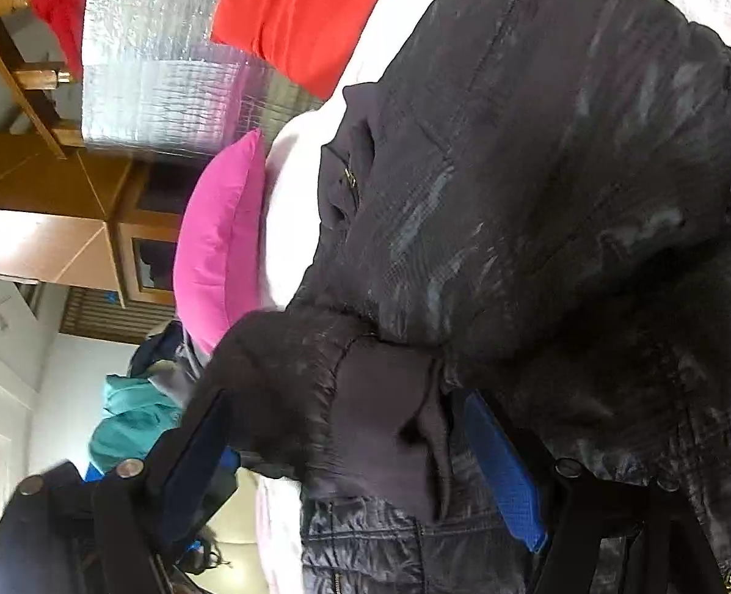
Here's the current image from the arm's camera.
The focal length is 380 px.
Q1. Which is more close to camera, the spot at pixel <604, 331> or the spot at pixel <154, 432>?
A1. spot at pixel <604, 331>

Q2. I'd like the distance from the camera to the spot at pixel <416, 222>. In cm, please. Just the number.
A2. 21.9

Q3. In the actual world, the spot at pixel <93, 364> is how far from the spot at pixel <154, 432> (cm)? Just the number.
A3. 362.6

Q4. The spot at pixel <655, 347> — depth (cm)? Just the number.
A4. 8.6

